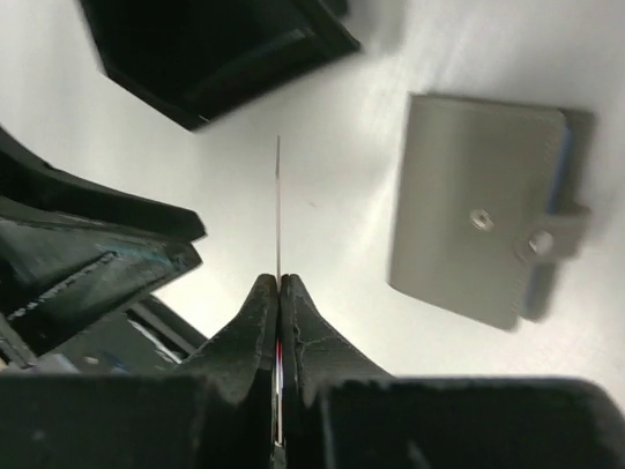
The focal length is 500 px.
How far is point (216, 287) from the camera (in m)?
0.379
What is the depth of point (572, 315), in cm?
24.1
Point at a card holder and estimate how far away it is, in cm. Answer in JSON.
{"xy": [482, 231], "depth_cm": 23.3}
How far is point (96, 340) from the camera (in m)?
0.492
